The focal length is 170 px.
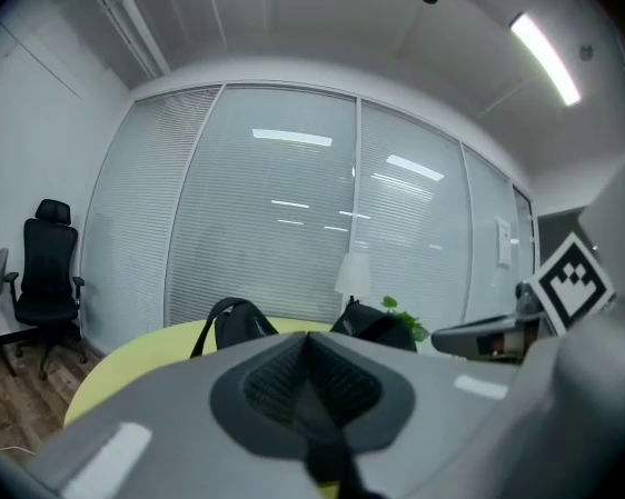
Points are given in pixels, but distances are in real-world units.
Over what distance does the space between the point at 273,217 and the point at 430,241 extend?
108.5 centimetres

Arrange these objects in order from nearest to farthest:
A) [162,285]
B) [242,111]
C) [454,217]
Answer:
[162,285] < [242,111] < [454,217]

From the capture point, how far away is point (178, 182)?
85.3 cm

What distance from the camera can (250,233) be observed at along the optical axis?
0.90m

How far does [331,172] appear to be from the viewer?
1001 mm

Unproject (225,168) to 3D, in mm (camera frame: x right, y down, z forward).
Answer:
(-539, -511, 907)

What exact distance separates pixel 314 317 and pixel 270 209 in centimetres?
66.3

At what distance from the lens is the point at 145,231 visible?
793 mm

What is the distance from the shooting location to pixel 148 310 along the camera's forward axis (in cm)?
75.5

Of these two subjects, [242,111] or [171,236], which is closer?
[171,236]

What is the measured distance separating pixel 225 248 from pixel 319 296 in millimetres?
599

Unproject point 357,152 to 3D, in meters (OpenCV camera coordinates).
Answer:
(0.312, -0.654, 1.034)

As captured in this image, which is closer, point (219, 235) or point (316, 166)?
point (219, 235)

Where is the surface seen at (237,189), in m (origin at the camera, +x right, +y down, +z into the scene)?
(-0.443, -0.360, 0.909)

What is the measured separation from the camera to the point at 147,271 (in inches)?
30.56

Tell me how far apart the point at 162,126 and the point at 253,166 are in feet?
3.10

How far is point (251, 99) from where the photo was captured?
97.7 cm

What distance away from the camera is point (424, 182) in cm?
111.0

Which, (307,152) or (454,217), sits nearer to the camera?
(307,152)

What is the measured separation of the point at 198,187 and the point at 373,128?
130.6 centimetres

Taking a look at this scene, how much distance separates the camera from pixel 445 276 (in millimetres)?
1074

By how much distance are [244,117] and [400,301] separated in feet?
5.44

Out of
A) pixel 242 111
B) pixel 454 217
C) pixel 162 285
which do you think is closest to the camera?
pixel 162 285
